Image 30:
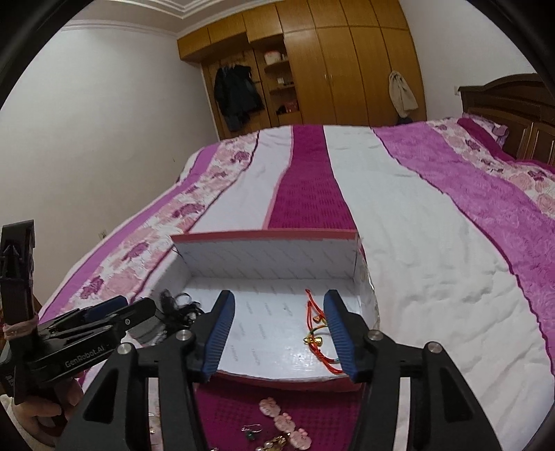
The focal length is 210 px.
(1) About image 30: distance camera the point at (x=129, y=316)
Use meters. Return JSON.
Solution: {"estimate_m": 0.14}
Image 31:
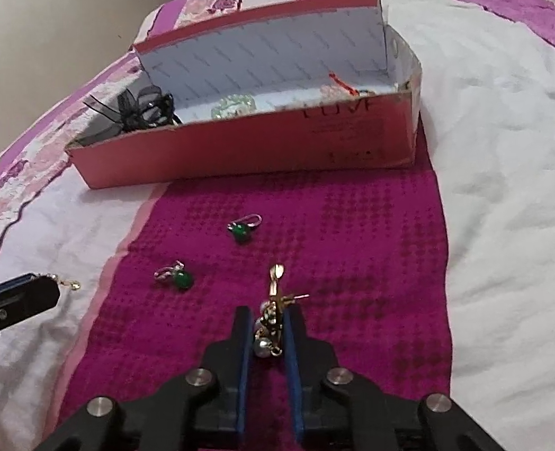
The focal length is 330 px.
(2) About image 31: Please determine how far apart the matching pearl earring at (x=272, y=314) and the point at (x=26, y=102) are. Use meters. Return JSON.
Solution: {"estimate_m": 1.93}
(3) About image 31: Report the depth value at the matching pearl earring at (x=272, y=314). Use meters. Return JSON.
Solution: {"estimate_m": 0.12}
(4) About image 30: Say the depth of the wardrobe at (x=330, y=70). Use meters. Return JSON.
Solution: {"estimate_m": 1.76}
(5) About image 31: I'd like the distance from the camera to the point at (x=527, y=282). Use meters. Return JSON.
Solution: {"estimate_m": 0.11}
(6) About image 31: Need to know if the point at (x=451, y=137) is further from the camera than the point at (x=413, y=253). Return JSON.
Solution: {"estimate": true}
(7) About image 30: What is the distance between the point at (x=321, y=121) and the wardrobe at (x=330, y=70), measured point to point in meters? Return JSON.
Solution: {"estimate_m": 0.68}
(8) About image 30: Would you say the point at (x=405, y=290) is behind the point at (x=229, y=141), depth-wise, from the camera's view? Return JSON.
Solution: {"estimate": false}
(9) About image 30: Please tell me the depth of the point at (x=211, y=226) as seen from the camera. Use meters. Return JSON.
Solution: {"estimate_m": 0.49}
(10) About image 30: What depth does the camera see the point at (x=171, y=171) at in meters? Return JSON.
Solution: {"estimate_m": 2.06}
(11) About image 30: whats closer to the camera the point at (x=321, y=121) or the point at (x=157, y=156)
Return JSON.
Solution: {"estimate": "point at (x=157, y=156)"}
